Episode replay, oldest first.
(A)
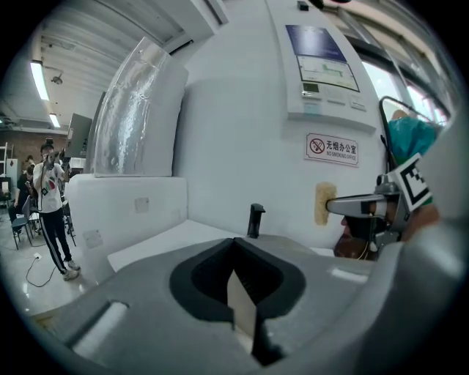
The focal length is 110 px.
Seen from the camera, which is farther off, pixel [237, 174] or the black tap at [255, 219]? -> Farther: pixel [237, 174]
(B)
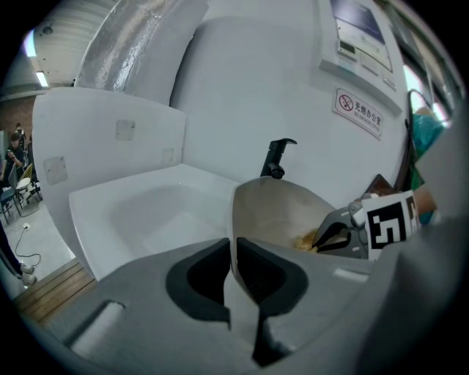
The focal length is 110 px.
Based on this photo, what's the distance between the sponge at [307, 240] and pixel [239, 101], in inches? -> Estimated: 18.9 in.
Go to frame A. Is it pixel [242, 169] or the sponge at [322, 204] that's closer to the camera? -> The sponge at [322, 204] is the nearer one.
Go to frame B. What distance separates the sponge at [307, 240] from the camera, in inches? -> Around 8.0 in.
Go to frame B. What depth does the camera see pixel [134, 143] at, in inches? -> Close to 10.2 in.
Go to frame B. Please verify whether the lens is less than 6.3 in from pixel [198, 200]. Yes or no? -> no
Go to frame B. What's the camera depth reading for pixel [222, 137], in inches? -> Looks like 16.0 in.
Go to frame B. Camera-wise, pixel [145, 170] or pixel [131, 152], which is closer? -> The nearer one is pixel [131, 152].
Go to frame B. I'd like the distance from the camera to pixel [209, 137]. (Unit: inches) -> Around 16.5 in.
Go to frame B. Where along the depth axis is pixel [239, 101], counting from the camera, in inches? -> It's roughly 13.9 in from the lens.
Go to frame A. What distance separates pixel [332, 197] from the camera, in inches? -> 6.4 in, roughly.
